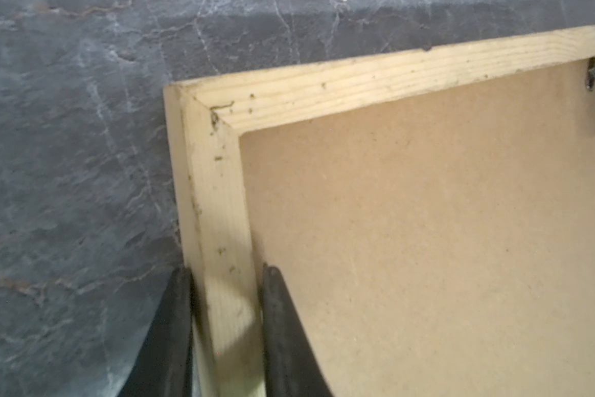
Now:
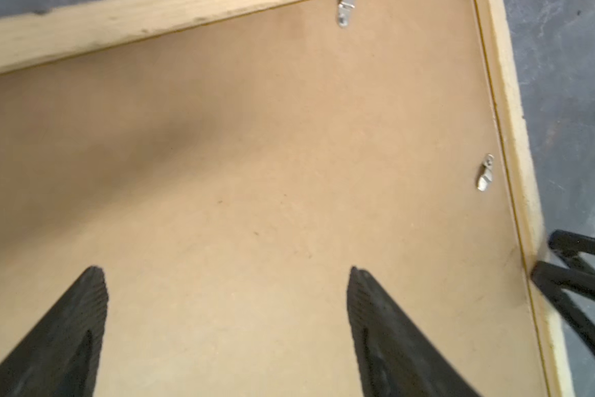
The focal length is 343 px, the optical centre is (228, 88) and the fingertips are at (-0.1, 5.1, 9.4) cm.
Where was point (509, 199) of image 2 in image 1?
out of view
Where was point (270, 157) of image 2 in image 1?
[540, 210]
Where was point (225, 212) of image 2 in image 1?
[510, 261]
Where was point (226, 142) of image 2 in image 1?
[512, 190]
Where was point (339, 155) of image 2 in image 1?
[583, 219]
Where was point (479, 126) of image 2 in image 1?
out of view
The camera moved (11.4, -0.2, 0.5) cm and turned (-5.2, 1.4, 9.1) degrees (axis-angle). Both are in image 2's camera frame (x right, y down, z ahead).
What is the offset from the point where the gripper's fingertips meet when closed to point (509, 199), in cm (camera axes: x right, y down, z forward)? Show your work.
In image 1: out of view, so can't triangulate
Depth ≈ 22.1 cm
Right of the camera ≈ 18.2 cm
Down from the camera ≈ 6.7 cm
Offset = (right, down, depth) − fingertips = (18.2, 6.7, 22.1) − (-0.1, 5.1, 9.4) = (18.3, 1.6, 12.7) cm
Between the fingers? no
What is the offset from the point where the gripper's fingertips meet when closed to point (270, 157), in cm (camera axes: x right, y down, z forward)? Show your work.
In image 1: (540, 210)
Lens distortion: small
With the camera's turn undone = (540, 210) rotated by (5.2, -1.4, -9.1) degrees = (531, 126)
Disparity in x = 531 − 270 = 261 px
Pixels from centre = 531 − 228 = 303 px
Depth = (focal length × move right − pixels from centre × move ahead) / disparity = (343 × 11.4 − 303 × 0.5) / 261 = (3910.2 − 151.5) / 261 = 3758.7 / 261 = 14.4 cm
Right of the camera ≈ 1.8 cm
Down from the camera ≈ 2.7 cm
Offset = (right, down, depth) − fingertips = (1.8, 2.7, 14.4) − (-0.1, 5.1, 9.4) = (1.9, -2.4, 5.0) cm
Between the fingers? no
